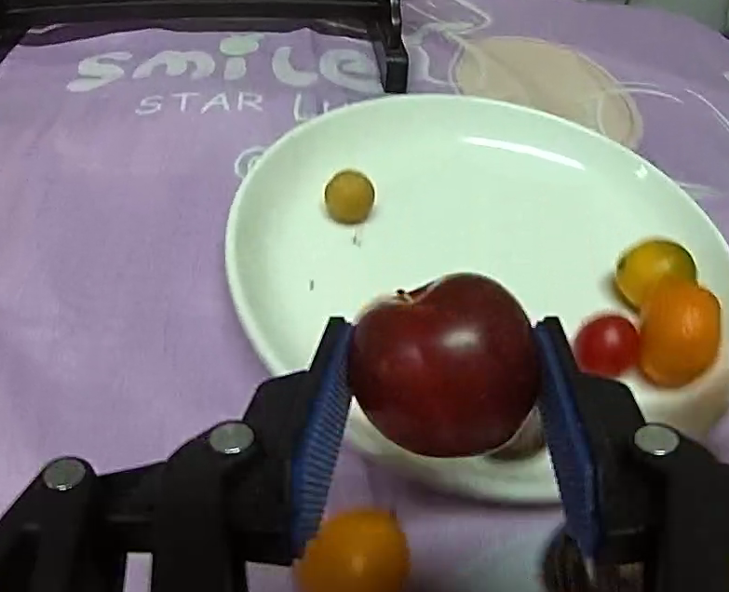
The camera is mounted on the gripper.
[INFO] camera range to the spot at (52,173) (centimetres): 29.8
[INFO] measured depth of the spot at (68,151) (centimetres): 31.2
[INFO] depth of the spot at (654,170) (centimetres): 30.9
